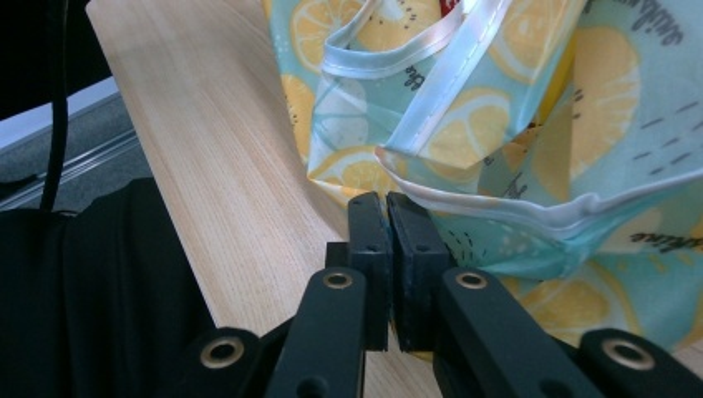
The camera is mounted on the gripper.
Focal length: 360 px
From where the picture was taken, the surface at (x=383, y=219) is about 9.7 centimeters away.
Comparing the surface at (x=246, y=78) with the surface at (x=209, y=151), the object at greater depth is the surface at (x=246, y=78).
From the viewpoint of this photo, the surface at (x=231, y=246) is 17.9 centimeters away.
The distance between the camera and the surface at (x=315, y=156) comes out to 16.7 centimeters.
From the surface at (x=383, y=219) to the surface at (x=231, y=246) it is 10.9 centimeters.
